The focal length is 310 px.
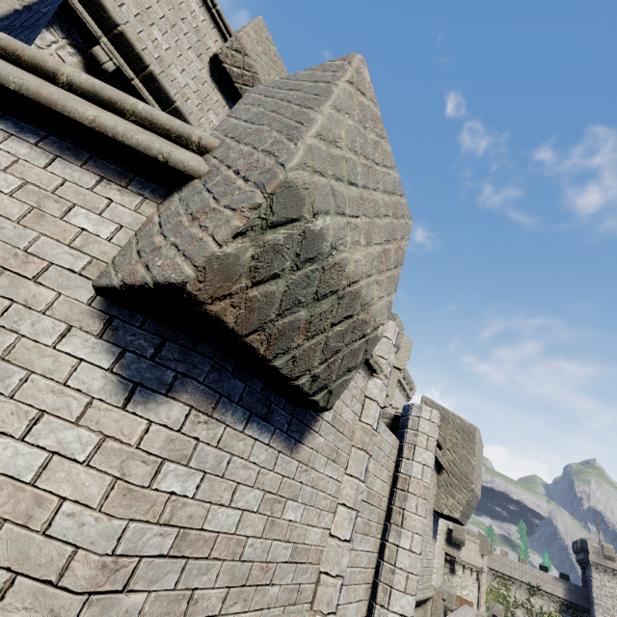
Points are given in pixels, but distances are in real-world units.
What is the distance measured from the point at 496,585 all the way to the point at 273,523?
78.7 m

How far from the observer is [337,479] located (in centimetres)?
271

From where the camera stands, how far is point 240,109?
2385 mm

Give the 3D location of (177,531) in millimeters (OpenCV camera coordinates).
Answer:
(-612, 1045, 1444)

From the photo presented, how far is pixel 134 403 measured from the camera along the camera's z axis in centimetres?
141

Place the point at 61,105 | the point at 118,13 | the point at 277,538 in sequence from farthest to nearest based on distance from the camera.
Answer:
1. the point at 118,13
2. the point at 277,538
3. the point at 61,105

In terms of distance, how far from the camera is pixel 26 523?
3.80 feet

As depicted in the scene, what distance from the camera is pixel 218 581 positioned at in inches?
64.7

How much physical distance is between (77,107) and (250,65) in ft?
21.6

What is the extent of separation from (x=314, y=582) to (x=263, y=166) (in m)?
2.99

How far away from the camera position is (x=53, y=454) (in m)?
1.26

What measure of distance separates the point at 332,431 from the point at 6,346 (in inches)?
85.5

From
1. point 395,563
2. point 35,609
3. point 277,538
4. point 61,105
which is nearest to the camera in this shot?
point 35,609

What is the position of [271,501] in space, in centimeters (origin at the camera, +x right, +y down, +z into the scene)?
(-24, 125, 199)

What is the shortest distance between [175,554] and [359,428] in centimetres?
193

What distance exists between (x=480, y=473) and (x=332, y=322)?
7170 millimetres

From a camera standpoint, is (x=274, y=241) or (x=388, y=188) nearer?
(x=274, y=241)

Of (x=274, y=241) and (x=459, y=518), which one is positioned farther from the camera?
(x=459, y=518)

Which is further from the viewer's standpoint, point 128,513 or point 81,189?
point 81,189

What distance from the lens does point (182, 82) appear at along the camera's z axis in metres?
5.97

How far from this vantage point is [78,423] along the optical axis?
132 cm

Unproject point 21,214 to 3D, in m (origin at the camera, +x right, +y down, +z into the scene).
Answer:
(-1.51, -0.49, 1.62)

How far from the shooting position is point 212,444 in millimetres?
1604
